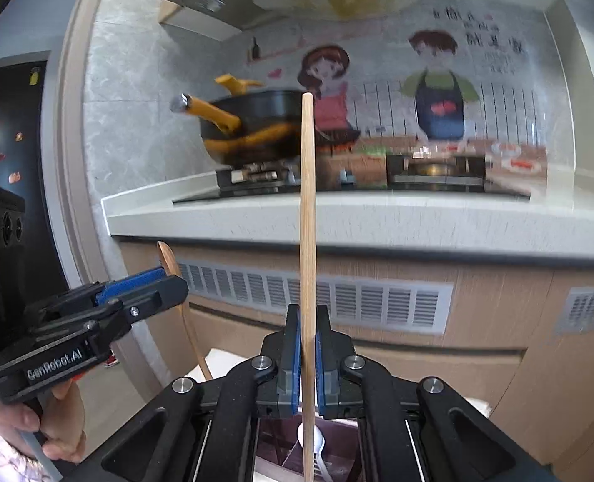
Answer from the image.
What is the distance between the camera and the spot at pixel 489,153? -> 615 mm
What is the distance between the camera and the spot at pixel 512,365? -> 258 mm
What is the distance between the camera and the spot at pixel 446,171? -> 456 mm
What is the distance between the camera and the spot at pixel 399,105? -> 702 mm
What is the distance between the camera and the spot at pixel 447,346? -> 303 mm
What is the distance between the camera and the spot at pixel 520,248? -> 205 mm
